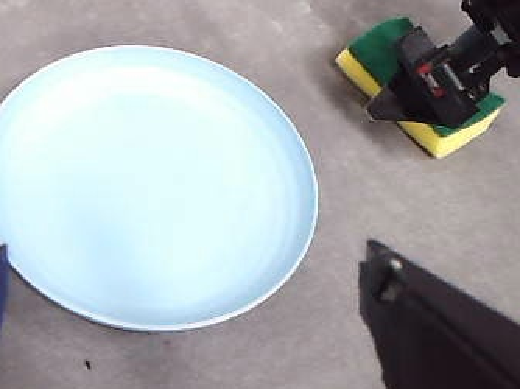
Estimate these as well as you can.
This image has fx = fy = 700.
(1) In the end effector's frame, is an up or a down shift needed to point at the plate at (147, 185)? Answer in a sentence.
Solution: For pointing at the plate at (147, 185), the required vertical shift in the end effector's frame is down.
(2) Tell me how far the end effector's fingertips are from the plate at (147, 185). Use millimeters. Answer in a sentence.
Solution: Right now, the plate at (147, 185) is 299 millimetres from the gripper tips.
